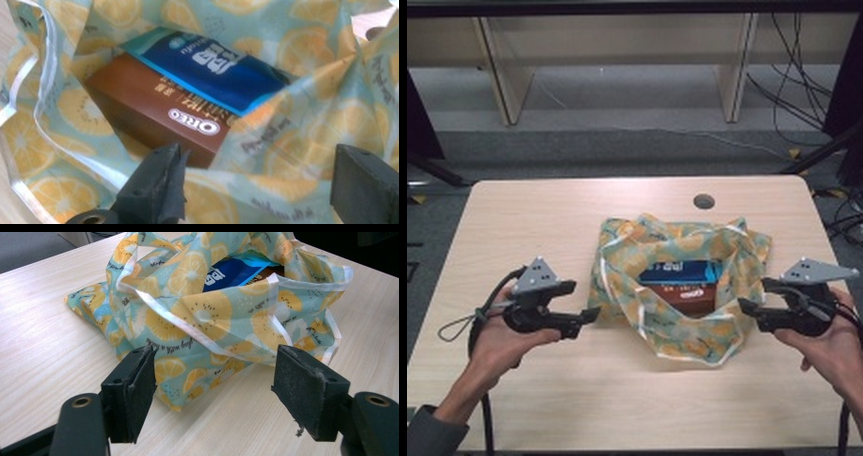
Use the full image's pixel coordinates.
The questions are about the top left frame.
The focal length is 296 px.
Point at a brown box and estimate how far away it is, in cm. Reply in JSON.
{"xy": [154, 113], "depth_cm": 22.0}
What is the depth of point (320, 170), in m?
0.163
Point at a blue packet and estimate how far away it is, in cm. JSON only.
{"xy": [215, 65], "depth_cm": 24.3}
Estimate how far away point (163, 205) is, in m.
0.079
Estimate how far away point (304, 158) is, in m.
0.166
